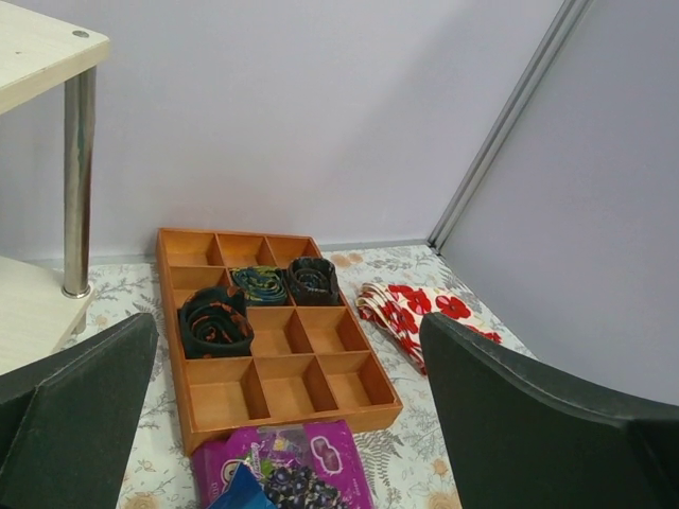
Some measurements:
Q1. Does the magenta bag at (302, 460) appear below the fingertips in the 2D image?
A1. Yes.

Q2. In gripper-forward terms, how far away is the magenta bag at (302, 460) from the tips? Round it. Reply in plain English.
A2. The approach depth from the fingertips to the magenta bag is about 5cm.

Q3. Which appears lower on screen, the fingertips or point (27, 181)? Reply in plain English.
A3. The fingertips are lower in the shot.

